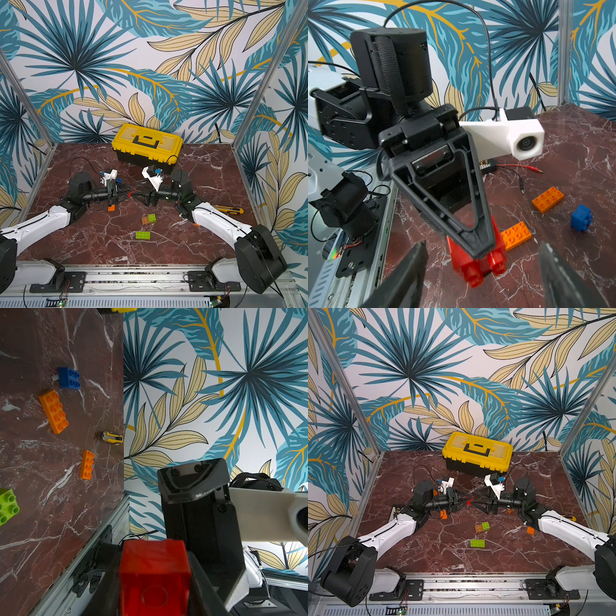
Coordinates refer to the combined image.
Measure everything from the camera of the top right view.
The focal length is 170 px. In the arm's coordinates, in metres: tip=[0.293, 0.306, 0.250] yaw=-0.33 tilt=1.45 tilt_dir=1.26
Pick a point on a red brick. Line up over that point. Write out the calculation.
Red brick: pixel (477, 266)
Spot straight below the gripper: (482, 249)
Gap right in the picture ≈ -0.008 m
Gap up in the picture ≈ 0.006 m, after correcting for the viewing angle (in raw pixels, the point is below the landing spot)
Picture right, in the arm's axes = (cos(yaw), sin(yaw)) = (cos(-0.33), sin(-0.33)) = (0.946, -0.324)
Picture up, in the arm's axes = (-sin(yaw), cos(yaw)) = (0.324, 0.946)
Move = gap right × picture right + gap up × picture up = -0.008 × (0.946, -0.324) + 0.006 × (0.324, 0.946) = (-0.006, 0.008) m
Goal = tip + move = (0.293, 0.306) + (-0.006, 0.008) = (0.287, 0.314) m
Length of the move = √((-0.006)² + 0.008²) = 0.010 m
Lined up before moving (within 0.02 m)? 0.010 < 0.02, so yes
